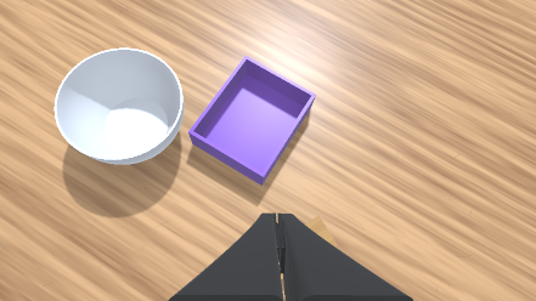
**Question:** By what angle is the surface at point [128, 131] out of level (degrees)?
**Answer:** 0

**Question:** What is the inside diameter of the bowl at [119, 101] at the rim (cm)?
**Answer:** 10

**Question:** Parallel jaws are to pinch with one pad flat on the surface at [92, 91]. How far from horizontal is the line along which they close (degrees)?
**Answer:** 26

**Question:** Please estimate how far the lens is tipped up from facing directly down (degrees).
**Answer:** 21

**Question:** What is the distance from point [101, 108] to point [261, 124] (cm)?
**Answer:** 15

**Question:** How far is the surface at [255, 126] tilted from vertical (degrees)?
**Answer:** 90

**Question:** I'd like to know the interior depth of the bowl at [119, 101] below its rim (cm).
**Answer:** 5

